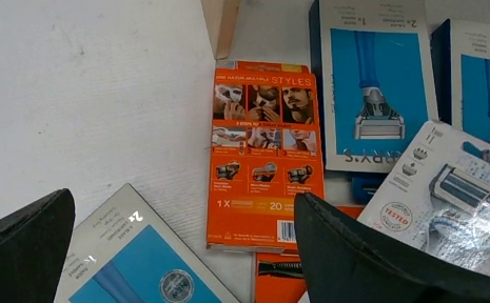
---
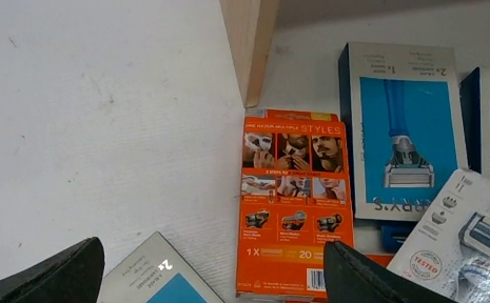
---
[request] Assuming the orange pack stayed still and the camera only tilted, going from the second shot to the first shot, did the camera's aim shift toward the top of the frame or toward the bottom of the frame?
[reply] toward the bottom of the frame
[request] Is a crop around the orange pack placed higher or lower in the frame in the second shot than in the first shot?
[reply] lower
